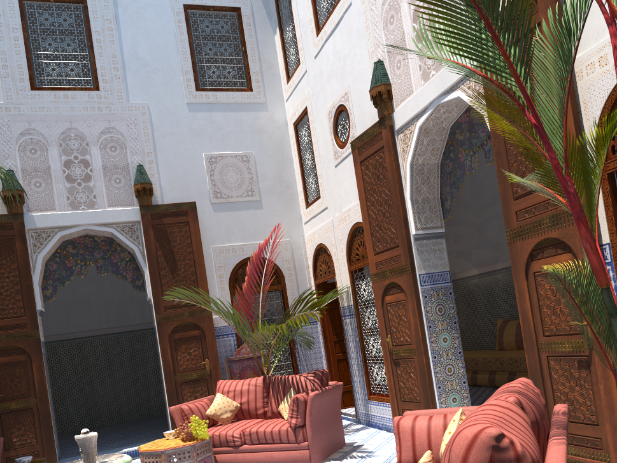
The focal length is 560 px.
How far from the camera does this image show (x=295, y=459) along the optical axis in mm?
3944

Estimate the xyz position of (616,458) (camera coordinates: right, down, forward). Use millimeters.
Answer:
(1461, 1069, 2517)

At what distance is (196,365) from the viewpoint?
562 cm

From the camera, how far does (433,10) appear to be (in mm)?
1870

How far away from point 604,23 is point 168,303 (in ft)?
14.4

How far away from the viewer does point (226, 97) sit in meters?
6.49

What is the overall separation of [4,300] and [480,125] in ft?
14.5

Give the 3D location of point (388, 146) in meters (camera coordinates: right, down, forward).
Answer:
(0.60, -0.63, 4.39)

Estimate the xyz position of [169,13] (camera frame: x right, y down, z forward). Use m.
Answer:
(-1.51, -2.32, 6.48)

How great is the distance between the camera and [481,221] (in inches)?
280

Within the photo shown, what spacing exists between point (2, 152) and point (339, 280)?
11.5ft

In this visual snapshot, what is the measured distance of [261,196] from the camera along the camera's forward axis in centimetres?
637

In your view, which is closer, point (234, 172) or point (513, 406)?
point (513, 406)

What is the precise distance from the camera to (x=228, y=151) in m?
6.36

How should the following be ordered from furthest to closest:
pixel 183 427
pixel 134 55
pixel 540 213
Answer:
pixel 134 55 → pixel 183 427 → pixel 540 213

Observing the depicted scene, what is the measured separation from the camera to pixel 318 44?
18.6 ft

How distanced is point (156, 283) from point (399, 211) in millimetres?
2729

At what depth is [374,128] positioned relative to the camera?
179 inches

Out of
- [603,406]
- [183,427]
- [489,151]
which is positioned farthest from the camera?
[183,427]

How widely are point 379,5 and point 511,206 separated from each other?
2152mm

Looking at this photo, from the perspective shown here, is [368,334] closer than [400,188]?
No

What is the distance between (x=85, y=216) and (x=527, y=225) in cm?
432

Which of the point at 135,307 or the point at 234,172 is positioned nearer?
the point at 234,172
